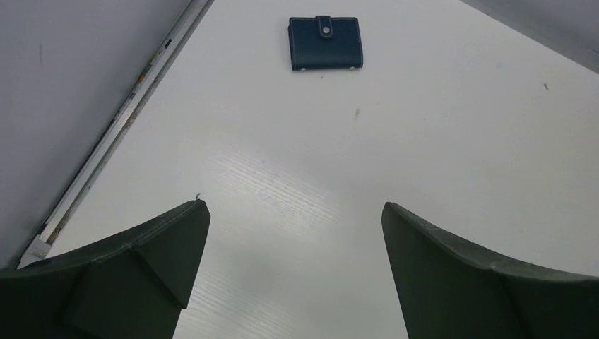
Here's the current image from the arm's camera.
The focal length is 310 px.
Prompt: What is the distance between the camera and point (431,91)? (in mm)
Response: 472 millimeters

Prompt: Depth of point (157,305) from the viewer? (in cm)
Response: 10.0 centimeters

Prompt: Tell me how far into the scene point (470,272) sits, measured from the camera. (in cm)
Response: 6.9 centimeters

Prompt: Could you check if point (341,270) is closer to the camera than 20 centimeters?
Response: no

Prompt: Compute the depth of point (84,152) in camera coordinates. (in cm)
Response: 40.3 centimeters

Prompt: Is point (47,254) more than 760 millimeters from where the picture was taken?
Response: no

